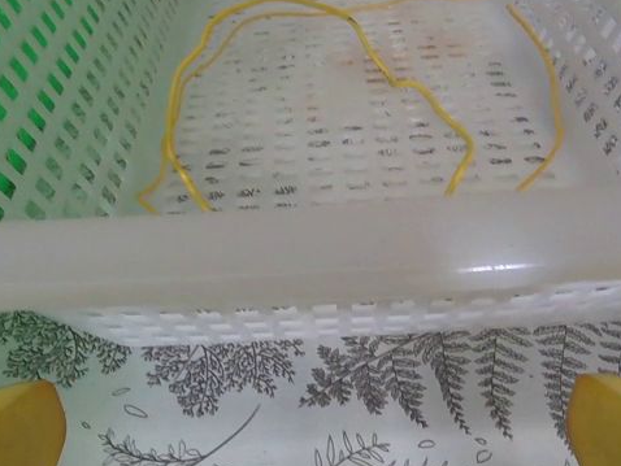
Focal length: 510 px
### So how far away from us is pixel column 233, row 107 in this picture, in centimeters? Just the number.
26.1

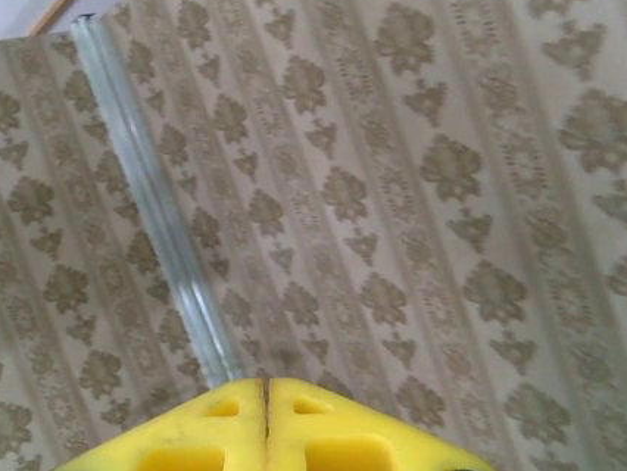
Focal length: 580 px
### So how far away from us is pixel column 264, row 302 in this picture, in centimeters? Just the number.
84.9

